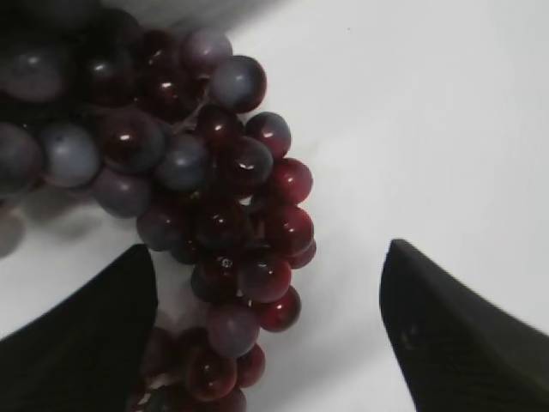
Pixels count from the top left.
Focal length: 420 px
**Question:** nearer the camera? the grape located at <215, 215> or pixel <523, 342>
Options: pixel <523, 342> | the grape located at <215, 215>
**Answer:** pixel <523, 342>

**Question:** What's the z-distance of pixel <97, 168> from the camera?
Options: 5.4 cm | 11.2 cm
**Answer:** 11.2 cm

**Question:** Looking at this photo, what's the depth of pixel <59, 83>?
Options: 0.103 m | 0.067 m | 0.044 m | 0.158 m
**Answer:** 0.103 m

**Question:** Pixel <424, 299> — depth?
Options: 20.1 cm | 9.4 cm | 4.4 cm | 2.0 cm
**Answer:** 9.4 cm

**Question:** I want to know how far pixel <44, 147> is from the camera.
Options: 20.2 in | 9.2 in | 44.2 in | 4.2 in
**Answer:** 4.2 in

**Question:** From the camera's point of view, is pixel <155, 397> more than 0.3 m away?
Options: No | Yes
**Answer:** No

